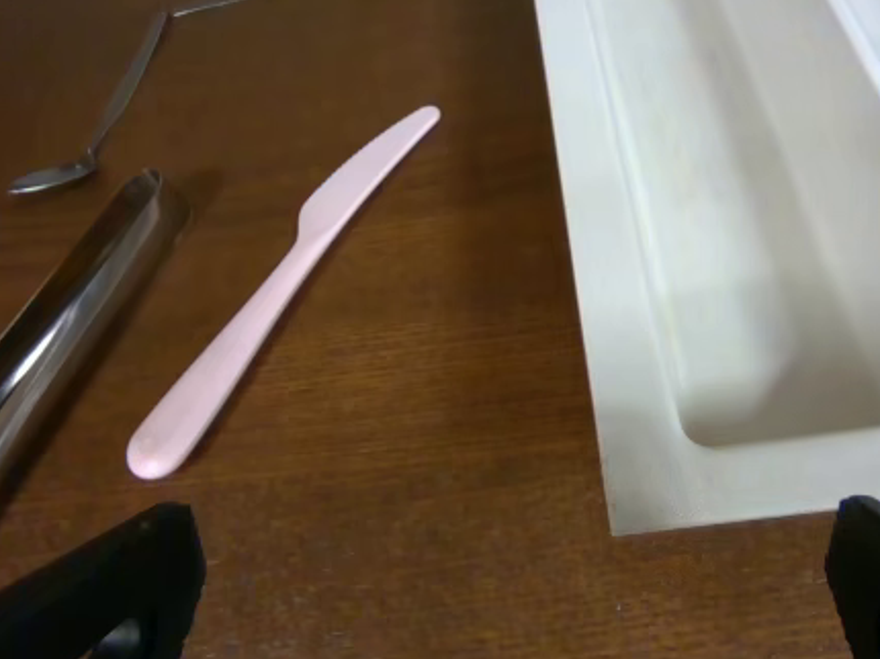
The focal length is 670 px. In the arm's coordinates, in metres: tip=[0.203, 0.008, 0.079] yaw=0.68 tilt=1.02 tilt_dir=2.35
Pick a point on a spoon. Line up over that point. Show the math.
Spoon: pixel (60, 174)
Spot straight below the gripper: (572, 617)
Error right in the picture ~ -0.224 m
Error up in the picture ~ 0.181 m
Picture right, in the arm's axes = (cos(yaw), sin(yaw)) = (cos(0.68), sin(0.68)) = (0.778, 0.629)
Picture up, in the arm's axes = (-sin(yaw), cos(yaw)) = (-0.629, 0.778)
Move = error right * picture right + error up * picture up = -0.224 * (0.778, 0.629) + 0.181 * (-0.629, 0.778) = (-0.288, 0.000) m
New position = tip + move = (0.203, 0.008) + (-0.288, 0.000) = (-0.085, 0.008) m
Distance to move = sqrt((-0.288)**2 + 0.000**2) = 0.288 m
Lined up to begin with (within 0.02 m)? 0.288 >= 0.02, so no
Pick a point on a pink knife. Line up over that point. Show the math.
Pink knife: pixel (179, 420)
Spot straight below the gripper: (572, 617)
Error right in the picture ~ -0.127 m
Error up in the picture ~ 0.059 m
Picture right, in the arm's axes = (cos(yaw), sin(yaw)) = (cos(0.68), sin(0.68)) = (0.778, 0.629)
Picture up, in the arm's axes = (-sin(yaw), cos(yaw)) = (-0.629, 0.778)
Move = error right * picture right + error up * picture up = -0.127 * (0.778, 0.629) + 0.059 * (-0.629, 0.778) = (-0.136, -0.034) m
New position = tip + move = (0.203, 0.008) + (-0.136, -0.034) = (0.067, -0.026) m
Distance to move = sqrt((-0.136)**2 + (-0.034)**2) = 0.140 m
Lined up to begin with (within 0.02 m)? 0.140 >= 0.02, so no
